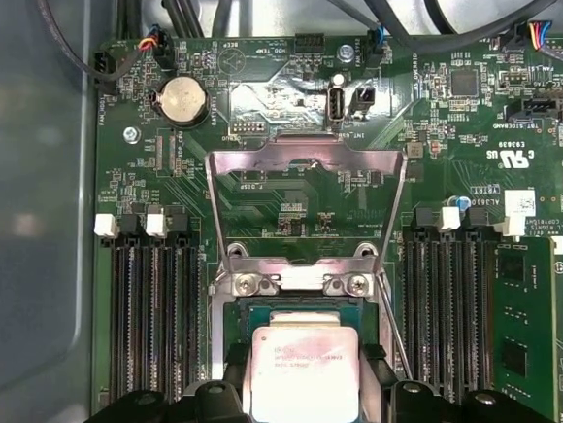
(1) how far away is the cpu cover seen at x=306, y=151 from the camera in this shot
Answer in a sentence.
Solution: The depth is 6.5 inches.
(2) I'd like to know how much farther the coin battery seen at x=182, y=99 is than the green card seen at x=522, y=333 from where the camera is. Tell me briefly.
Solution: 0.9 inches more distance.
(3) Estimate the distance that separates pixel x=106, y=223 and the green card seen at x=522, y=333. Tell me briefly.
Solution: Best guess: 6.4 inches.
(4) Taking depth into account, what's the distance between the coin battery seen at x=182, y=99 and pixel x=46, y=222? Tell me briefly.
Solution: Just about 2.8 inches.
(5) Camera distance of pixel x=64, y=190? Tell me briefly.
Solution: About 6.0 inches from the camera.
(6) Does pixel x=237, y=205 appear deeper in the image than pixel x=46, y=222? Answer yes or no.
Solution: yes
